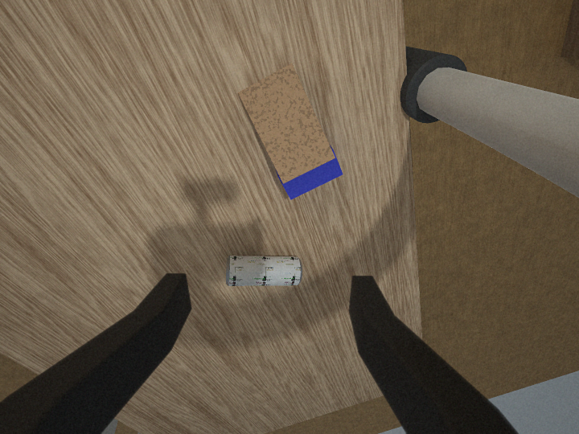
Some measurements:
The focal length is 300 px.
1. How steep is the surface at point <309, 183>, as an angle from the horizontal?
Roughly 0 degrees.
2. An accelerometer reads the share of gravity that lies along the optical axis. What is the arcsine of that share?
Roughly 54 degrees.
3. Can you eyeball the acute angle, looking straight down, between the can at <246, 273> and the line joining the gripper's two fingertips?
Roughly 10 degrees.
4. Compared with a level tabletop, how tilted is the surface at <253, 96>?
Roughly 26 degrees.
